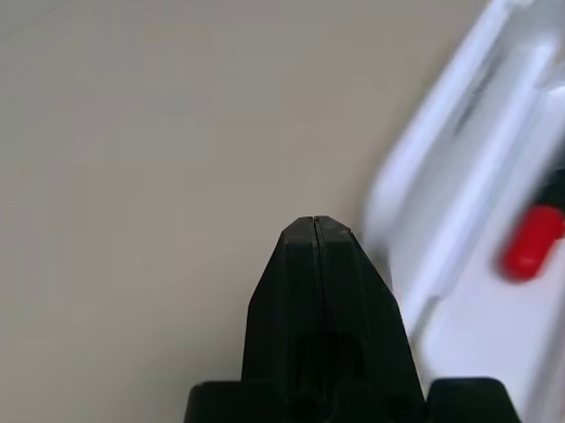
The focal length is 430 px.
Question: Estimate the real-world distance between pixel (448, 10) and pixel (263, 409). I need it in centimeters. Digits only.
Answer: 30.7

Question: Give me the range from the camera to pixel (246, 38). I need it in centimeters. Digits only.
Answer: 29.9

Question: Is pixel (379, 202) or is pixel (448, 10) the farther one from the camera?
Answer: pixel (448, 10)

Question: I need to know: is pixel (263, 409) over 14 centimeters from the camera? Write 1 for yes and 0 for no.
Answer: 0

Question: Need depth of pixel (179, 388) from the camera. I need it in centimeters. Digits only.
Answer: 17.0

